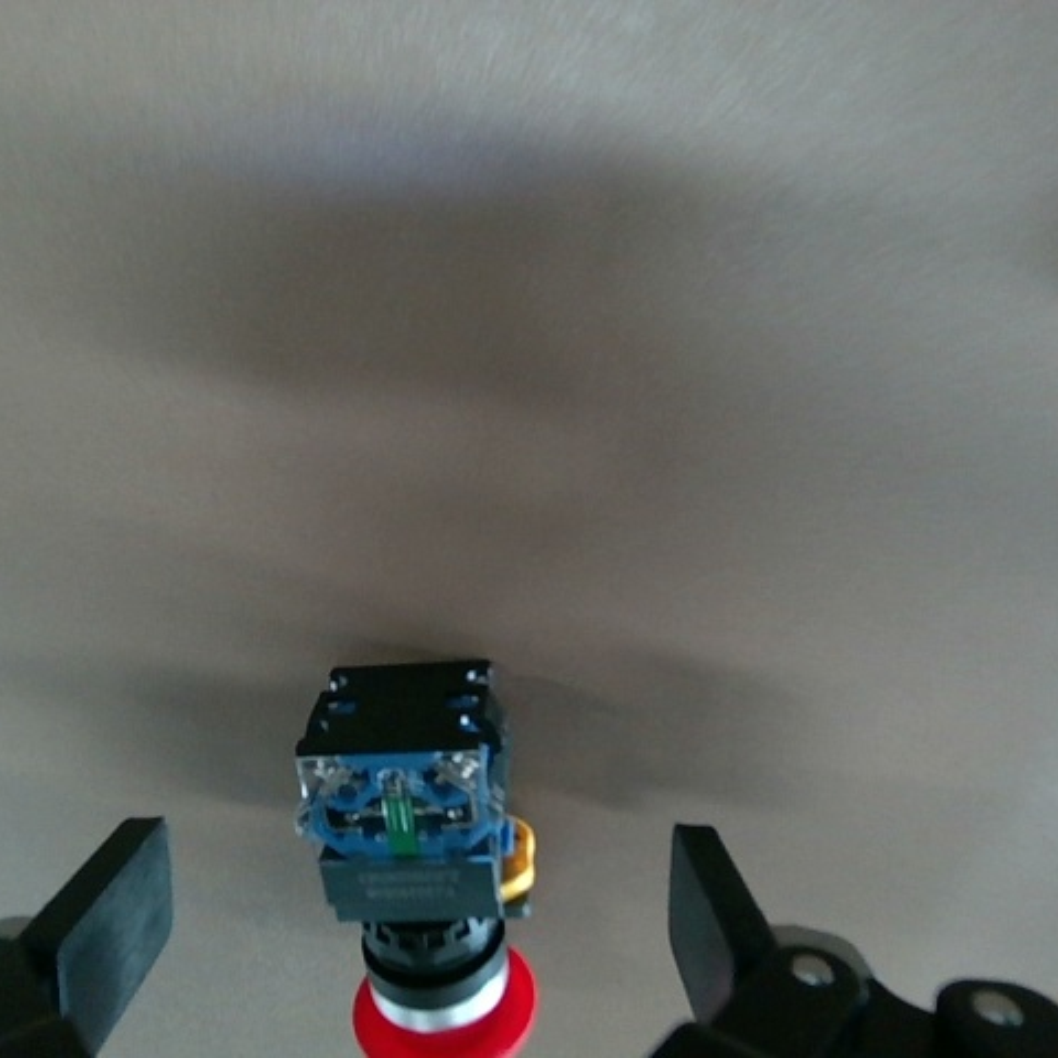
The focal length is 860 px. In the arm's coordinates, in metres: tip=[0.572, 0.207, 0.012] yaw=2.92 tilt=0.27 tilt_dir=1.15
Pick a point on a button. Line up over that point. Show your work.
Button: pixel (413, 827)
Where the gripper would land: (427, 842)
Gap right in the image ≈ 0.000 m
Gap up in the image ≈ 0.014 m
Image right, in the arm's axes = (cos(yaw), sin(yaw)) = (cos(2.92), sin(2.92)) = (-0.976, 0.220)
Image up, in the arm's axes = (-sin(yaw), cos(yaw)) = (-0.220, -0.976)
Move = gap right × image right + gap up × image up = 0.000 × (-0.976, 0.220) + 0.014 × (-0.220, -0.976) = (-0.003, -0.014) m
New position = tip + move = (0.572, 0.207) + (-0.003, -0.014) = (0.569, 0.193) m
Length of the move = √((-0.003)² + (-0.014)²) = 0.014 m
Lined up before moving (within 0.02 m)? 0.014 < 0.02, so yes
